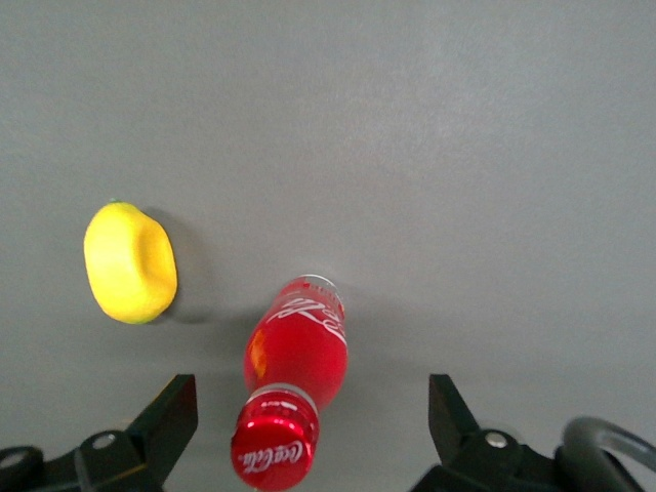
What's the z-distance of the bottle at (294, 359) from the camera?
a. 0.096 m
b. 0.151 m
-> b
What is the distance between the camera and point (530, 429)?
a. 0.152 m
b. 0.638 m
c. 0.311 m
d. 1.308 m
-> c
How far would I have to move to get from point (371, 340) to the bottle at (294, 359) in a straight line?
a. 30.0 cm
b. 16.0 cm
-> b
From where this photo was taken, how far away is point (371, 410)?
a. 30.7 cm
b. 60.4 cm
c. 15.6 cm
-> a
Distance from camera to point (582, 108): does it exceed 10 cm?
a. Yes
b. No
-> a
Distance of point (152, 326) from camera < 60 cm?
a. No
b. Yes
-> b
